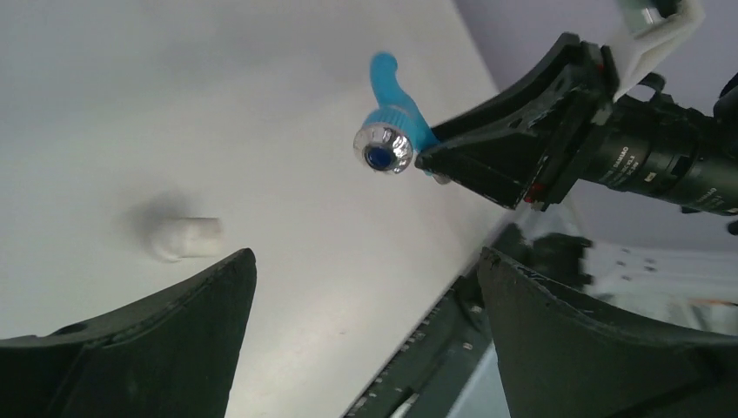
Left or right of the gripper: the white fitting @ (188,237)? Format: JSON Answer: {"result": "left"}
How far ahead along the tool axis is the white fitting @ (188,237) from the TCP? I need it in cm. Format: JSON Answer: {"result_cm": 9.3}
